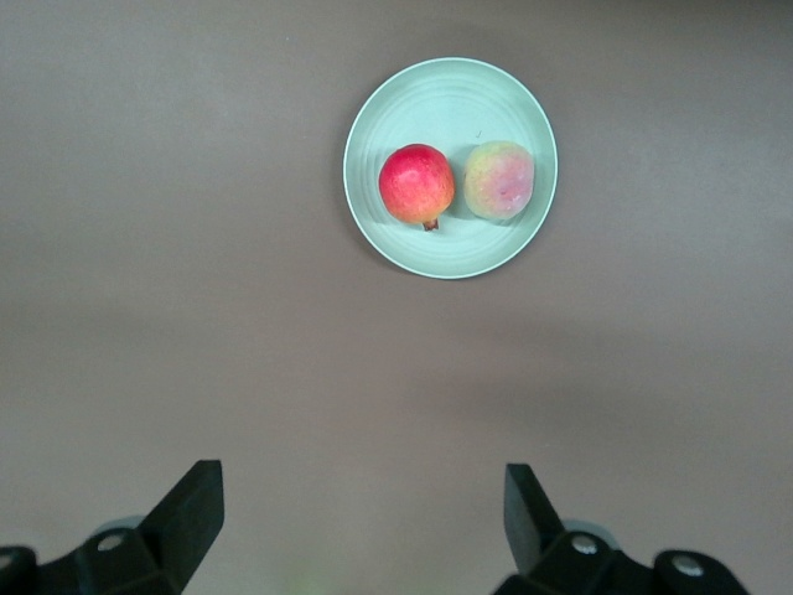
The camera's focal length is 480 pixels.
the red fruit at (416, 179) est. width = 73 millimetres
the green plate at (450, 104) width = 227 millimetres
